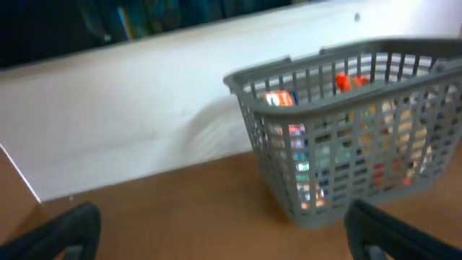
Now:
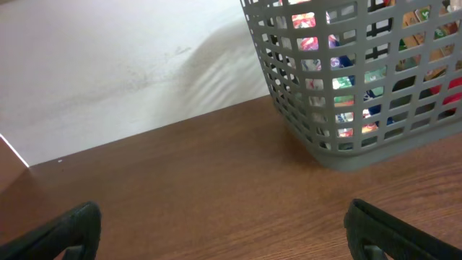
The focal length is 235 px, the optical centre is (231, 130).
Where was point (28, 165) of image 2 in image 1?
[40, 200]
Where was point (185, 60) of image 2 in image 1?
[188, 121]
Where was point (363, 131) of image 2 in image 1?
[317, 205]
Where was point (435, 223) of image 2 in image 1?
out of view
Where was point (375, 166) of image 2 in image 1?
[327, 225]
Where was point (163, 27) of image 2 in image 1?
[173, 96]
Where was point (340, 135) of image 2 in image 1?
[302, 207]
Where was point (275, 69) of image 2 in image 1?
[260, 150]
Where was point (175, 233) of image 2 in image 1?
out of view
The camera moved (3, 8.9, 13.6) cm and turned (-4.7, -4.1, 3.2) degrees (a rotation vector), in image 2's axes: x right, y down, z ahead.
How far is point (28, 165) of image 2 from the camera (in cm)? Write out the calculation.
Match in image 1: (40, 200)
Lens distortion: small
Corrected for the turn = (40, 200) rotated by (4.7, 4.1, -3.2) degrees = (73, 186)
Parallax in x = 73 − 28 = 45 px
Pixels from centre = 73 − 231 = -158 px
Depth = (focal length × move right − pixels from centre × move ahead) ÷ parallax = (235 × 3 − (-158) × 13.6) ÷ 45 = (705 − (-2148.8)) ÷ 45 = 2853.8 ÷ 45 = 63.4 cm
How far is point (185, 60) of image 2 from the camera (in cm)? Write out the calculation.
Match in image 1: (188, 121)
Lens distortion: small
Corrected for the turn = (188, 121) rotated by (4.7, 4.1, -3.2) degrees = (204, 104)
Parallax in y = 104 − 60 = 44 px
Pixels from centre = 104 − 130 = -26 px
Depth = (focal length × move down − pixels from centre × move ahead) ÷ parallax = (235 × 8.9 − (-26) × 13.6) ÷ 44 = (2091.5 − (-353.6)) ÷ 44 = 2445.1 ÷ 44 = 55.6 cm
